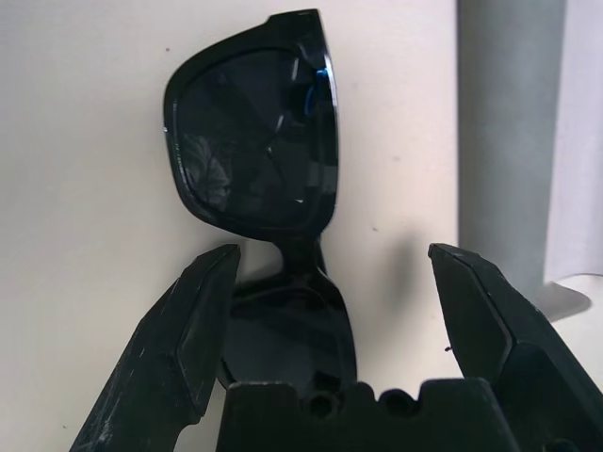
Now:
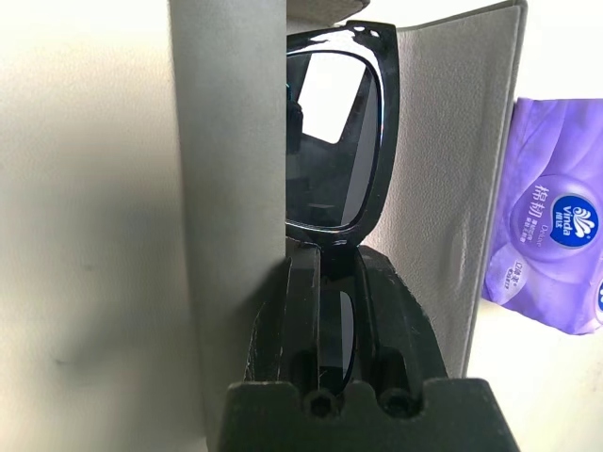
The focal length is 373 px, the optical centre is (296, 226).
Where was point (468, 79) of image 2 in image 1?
out of view
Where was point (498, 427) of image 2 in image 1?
on the gripper
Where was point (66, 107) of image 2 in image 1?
[378, 46]
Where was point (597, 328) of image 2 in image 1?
out of view
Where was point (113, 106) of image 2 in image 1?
[404, 42]
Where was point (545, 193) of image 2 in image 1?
out of view
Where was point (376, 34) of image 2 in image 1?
moved
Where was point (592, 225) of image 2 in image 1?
out of view
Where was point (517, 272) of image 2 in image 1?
out of view
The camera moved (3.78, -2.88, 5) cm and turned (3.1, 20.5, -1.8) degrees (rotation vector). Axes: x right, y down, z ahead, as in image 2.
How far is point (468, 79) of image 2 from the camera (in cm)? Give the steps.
Same point in image 1: out of view, so can't triangulate
Estimated depth ≈ 11.9 cm
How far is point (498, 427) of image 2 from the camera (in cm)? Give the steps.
Same point in image 1: it moves with the camera, so can't triangulate
Estimated depth ≈ 5.5 cm
